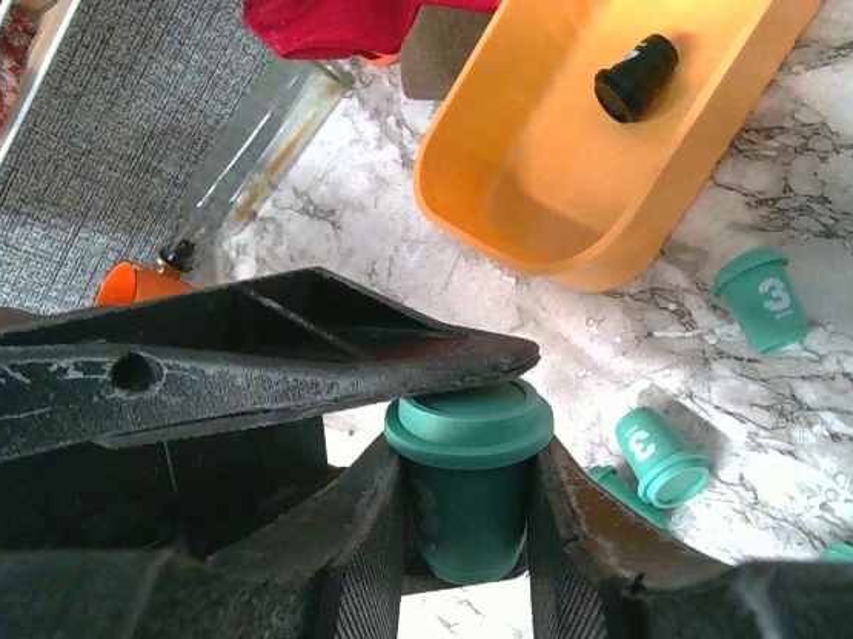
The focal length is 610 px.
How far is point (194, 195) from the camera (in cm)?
66.8
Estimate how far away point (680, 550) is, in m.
0.076
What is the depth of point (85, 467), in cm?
12.6
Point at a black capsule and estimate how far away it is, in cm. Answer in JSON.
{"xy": [626, 88], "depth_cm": 33.8}
